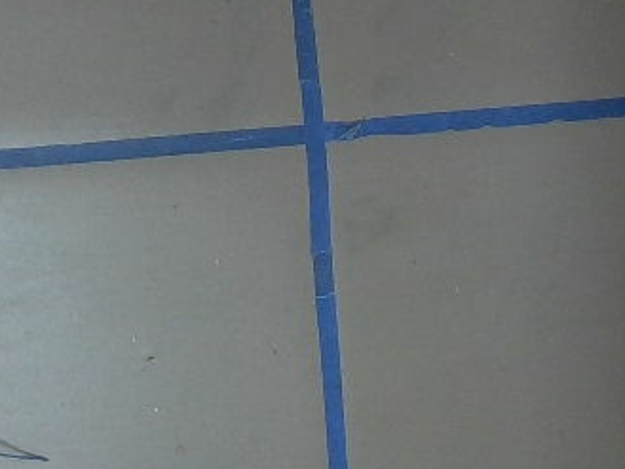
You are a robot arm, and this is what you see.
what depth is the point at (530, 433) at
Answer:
~47.9 cm
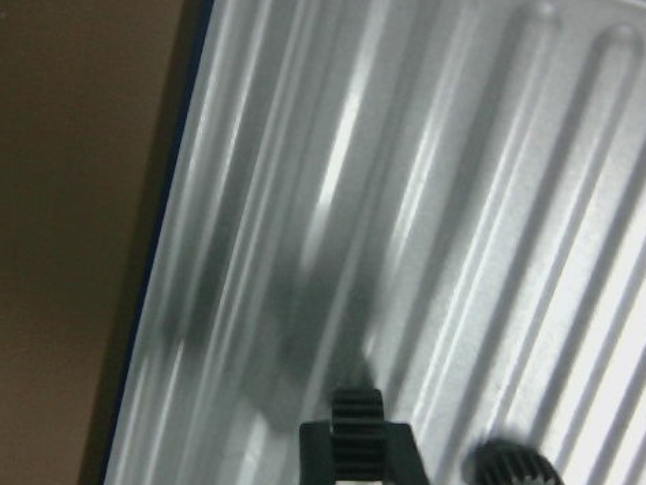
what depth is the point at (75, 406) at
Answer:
~16.6 cm
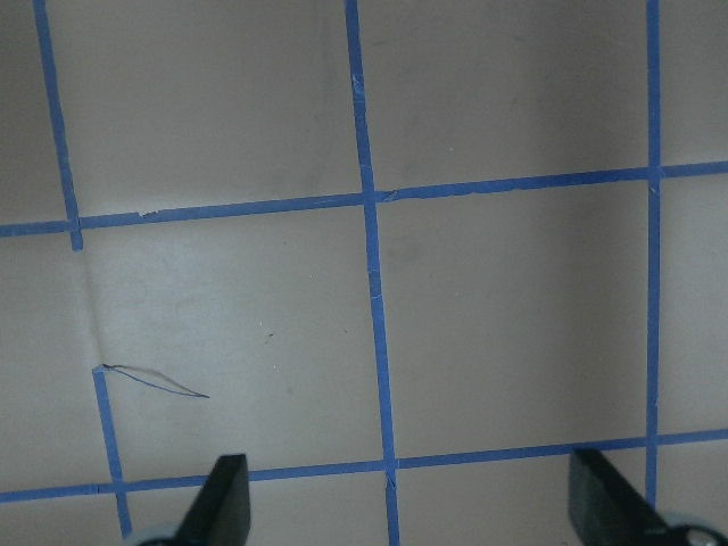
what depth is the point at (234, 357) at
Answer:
~45.8 cm
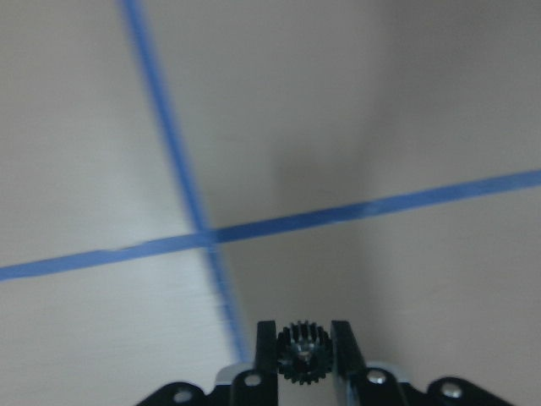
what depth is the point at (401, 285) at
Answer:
~27.0 cm
